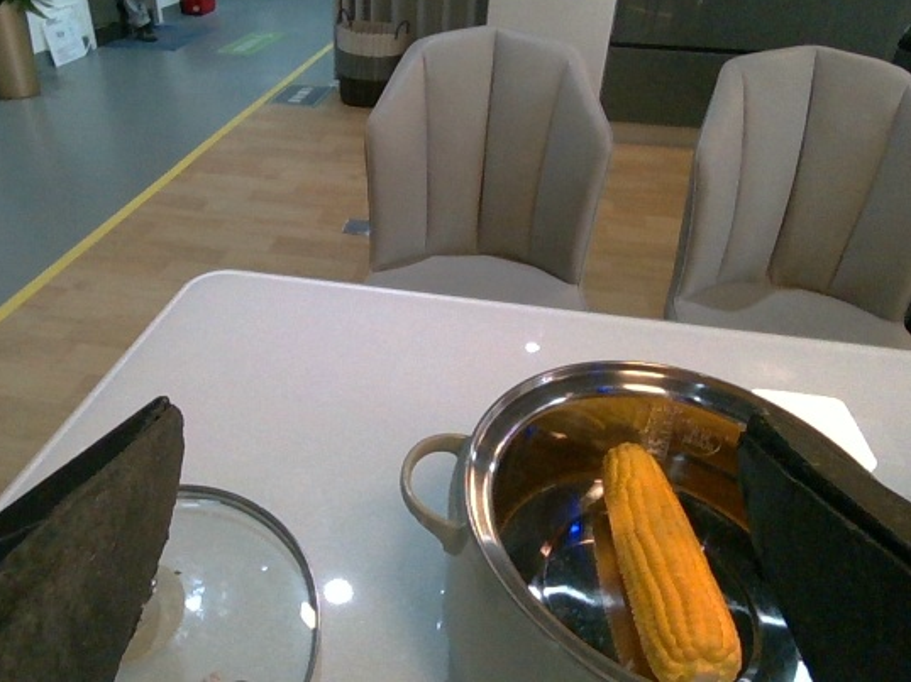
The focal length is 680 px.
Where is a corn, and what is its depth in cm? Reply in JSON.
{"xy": [669, 572], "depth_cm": 37.6}
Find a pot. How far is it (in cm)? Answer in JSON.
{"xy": [473, 598], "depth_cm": 35.6}
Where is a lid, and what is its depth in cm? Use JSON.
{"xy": [237, 605], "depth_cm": 46.2}
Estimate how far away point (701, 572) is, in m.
0.373
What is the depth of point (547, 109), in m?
1.337
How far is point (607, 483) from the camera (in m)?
0.449
